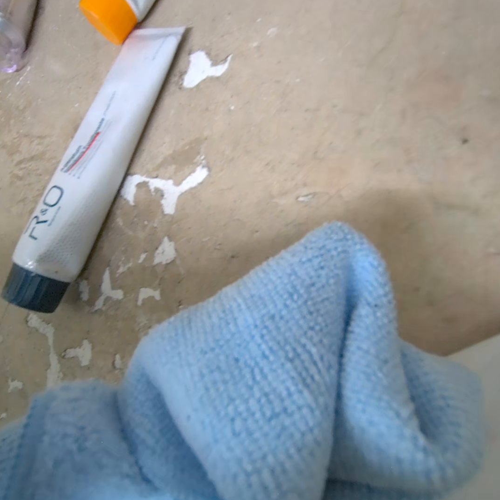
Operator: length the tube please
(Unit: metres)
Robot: 0.169 m
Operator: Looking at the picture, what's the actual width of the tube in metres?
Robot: 0.034 m
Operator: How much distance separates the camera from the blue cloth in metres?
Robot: 0.068 m
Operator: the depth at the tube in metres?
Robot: 0.172 m
